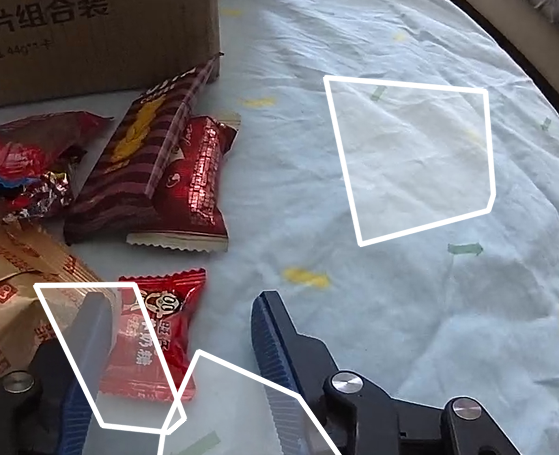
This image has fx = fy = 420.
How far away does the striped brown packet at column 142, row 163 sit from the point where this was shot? about 5.1 inches
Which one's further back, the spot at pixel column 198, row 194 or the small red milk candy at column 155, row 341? the spot at pixel column 198, row 194
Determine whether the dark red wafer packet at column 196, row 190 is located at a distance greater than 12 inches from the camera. no
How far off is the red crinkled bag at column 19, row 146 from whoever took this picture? about 4.6 inches
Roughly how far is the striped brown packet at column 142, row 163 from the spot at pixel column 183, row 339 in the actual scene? about 2.3 inches
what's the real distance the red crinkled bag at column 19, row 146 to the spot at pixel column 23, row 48 about 3.0 inches
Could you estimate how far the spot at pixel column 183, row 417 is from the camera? about 4.3 inches
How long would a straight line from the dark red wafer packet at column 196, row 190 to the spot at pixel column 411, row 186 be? about 3.5 inches
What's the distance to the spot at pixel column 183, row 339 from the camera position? about 4.6 inches
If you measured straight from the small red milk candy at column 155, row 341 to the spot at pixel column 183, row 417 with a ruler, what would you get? about 0.9 inches
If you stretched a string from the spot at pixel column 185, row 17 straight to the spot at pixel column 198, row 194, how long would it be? about 3.4 inches
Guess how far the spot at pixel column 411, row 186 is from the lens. about 6.6 inches
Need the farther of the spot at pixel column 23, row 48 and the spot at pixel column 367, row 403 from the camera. the spot at pixel column 23, row 48
